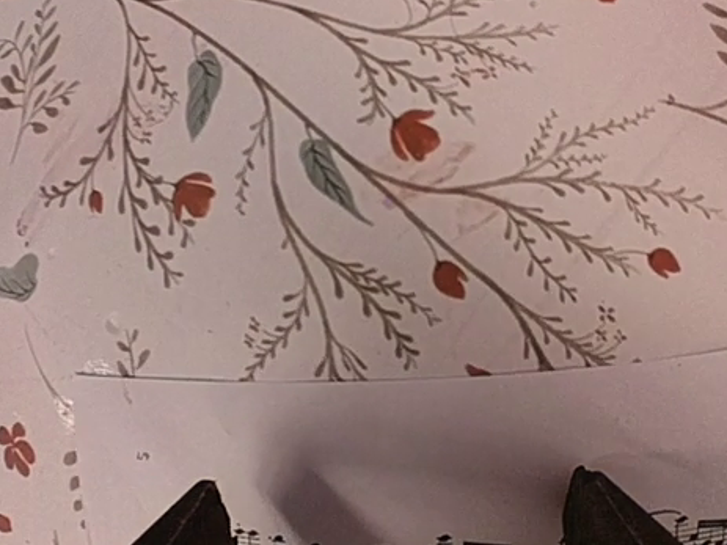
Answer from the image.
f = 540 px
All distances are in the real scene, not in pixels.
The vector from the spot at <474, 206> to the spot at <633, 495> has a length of sixty-nine millimetres.
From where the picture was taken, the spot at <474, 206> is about one hundred six millimetres away.
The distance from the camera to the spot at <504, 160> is one hundred five millimetres.
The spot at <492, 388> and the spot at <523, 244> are twenty-nine millimetres apart.
